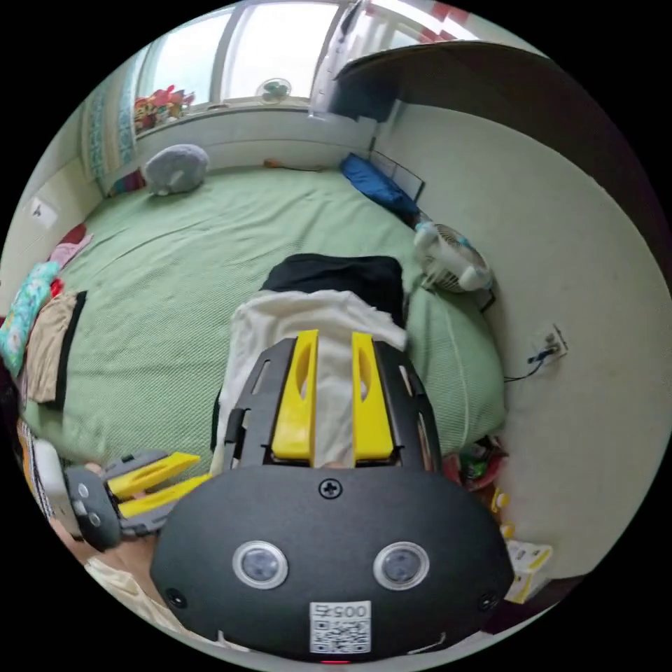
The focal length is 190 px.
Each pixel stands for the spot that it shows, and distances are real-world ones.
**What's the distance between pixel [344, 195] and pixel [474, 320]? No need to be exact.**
31 inches

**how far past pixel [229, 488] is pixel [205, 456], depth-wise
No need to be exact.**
8 inches

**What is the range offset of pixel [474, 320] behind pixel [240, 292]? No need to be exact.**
4 inches

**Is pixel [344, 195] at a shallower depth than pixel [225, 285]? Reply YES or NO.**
NO

